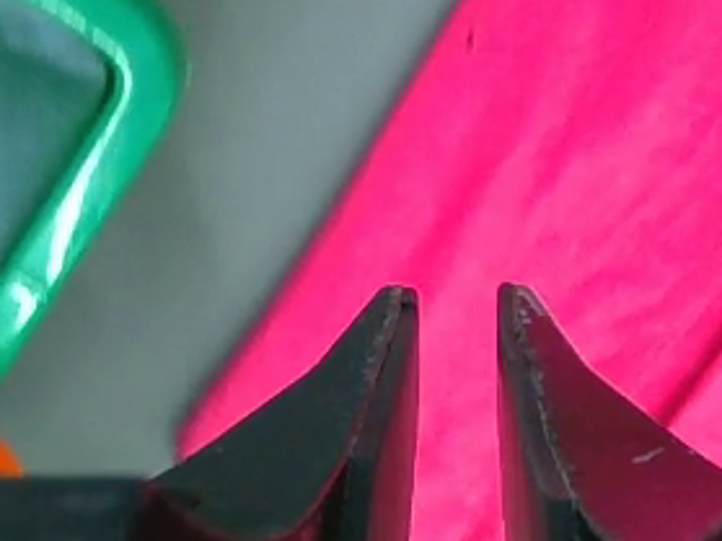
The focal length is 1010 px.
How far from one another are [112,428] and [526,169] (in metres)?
0.143

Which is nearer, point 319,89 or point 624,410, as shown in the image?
point 624,410

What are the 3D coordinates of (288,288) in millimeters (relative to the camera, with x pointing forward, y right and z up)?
(283, -19, -4)

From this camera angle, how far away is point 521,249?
274mm

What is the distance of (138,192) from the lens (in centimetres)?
27.2

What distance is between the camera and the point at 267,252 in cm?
27.8

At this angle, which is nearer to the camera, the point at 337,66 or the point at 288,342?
the point at 337,66

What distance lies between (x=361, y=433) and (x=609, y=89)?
0.182m

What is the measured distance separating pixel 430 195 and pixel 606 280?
0.181 ft

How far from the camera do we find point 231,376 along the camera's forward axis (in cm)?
29.7

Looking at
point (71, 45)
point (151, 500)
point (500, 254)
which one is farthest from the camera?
point (500, 254)

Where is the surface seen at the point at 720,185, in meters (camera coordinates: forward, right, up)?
(0.262, 0.096, 0.023)

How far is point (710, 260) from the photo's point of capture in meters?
0.273

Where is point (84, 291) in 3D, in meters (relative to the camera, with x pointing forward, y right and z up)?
(0.286, -0.075, -0.005)

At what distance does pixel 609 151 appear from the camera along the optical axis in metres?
0.260

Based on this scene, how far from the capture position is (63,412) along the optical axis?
30.5 centimetres

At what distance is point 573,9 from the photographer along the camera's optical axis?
0.242 meters

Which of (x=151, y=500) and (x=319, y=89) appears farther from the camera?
(x=319, y=89)

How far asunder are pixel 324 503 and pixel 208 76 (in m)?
0.197

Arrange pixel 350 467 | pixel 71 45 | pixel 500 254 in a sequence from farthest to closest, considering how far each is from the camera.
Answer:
1. pixel 500 254
2. pixel 71 45
3. pixel 350 467

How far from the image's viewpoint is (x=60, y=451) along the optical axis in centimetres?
31.1

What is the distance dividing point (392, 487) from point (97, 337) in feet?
0.688

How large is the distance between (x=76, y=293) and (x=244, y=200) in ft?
0.182
